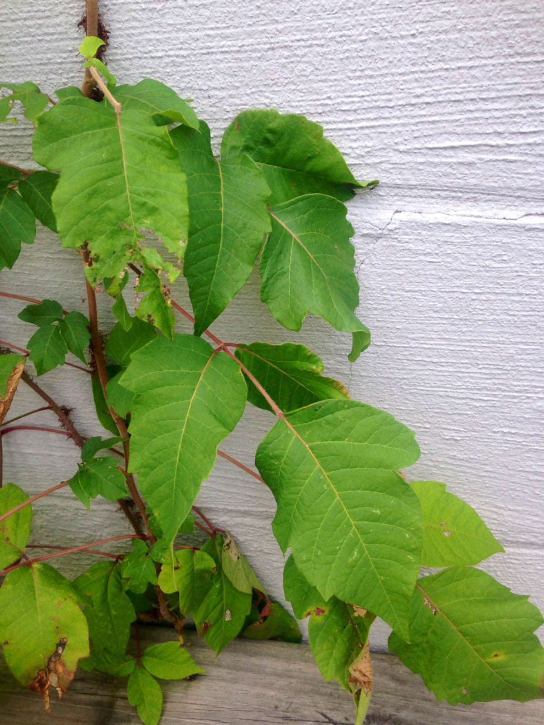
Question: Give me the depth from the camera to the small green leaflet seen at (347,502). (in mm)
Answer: The depth is 308 millimeters.

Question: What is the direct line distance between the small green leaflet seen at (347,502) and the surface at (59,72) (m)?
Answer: Roughly 0.291 meters in a straight line.

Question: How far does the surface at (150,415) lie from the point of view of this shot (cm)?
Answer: Roughly 30.9 centimeters from the viewpoint.

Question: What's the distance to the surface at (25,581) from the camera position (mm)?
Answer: I'd say 394 millimeters.

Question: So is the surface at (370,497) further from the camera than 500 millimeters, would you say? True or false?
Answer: false

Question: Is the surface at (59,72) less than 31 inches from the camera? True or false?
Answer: true

